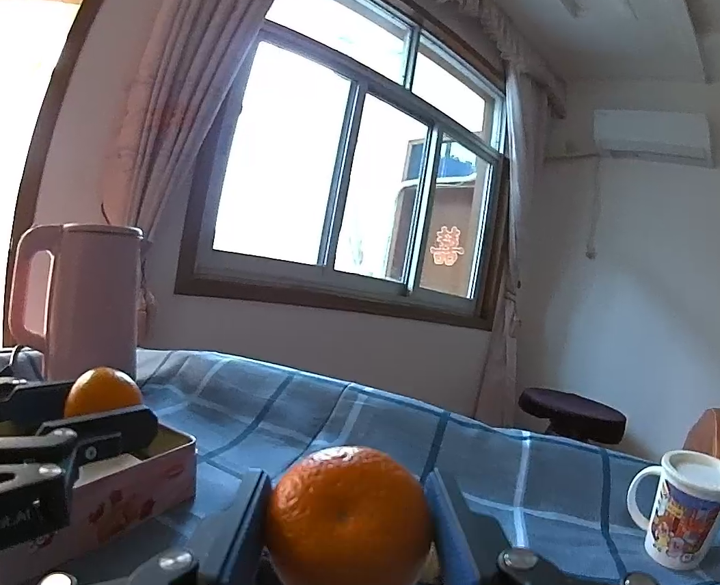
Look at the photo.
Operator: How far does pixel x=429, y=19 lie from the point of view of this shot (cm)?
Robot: It's roughly 182.3 cm from the lens.
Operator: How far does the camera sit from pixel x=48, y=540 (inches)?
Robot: Maybe 6.4 in.
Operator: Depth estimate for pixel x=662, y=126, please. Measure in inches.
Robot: Roughly 75.0 in.
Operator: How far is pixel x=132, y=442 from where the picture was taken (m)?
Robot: 0.141 m, roughly.
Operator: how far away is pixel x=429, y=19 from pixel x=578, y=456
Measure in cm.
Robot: Roughly 215.3 cm in a straight line.
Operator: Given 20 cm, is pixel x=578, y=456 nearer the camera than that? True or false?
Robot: false
